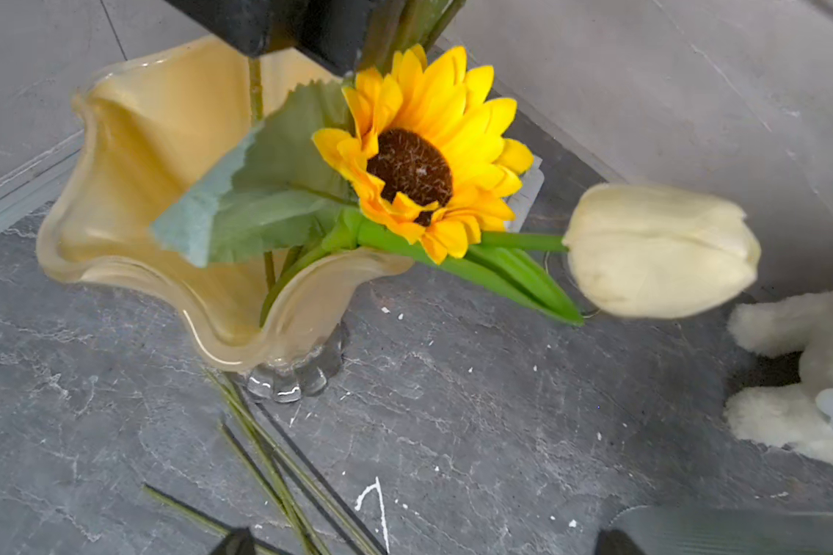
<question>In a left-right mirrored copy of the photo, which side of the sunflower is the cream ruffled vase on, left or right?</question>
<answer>right</answer>
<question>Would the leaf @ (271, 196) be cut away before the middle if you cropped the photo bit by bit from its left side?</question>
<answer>yes</answer>
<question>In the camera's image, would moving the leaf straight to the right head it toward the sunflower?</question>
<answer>yes</answer>
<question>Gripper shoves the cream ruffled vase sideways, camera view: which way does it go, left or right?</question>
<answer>left</answer>
